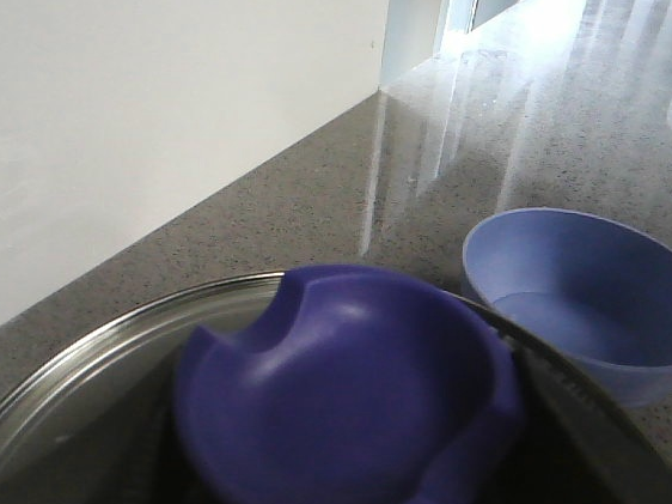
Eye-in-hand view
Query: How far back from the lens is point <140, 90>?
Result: Estimated at 0.390 m.
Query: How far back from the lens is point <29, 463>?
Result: Estimated at 0.073 m.
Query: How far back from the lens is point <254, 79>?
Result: Estimated at 0.495 m.
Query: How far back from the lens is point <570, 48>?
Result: Estimated at 0.940 m.
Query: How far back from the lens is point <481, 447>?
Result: Estimated at 0.097 m.
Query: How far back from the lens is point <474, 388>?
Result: Estimated at 0.108 m.
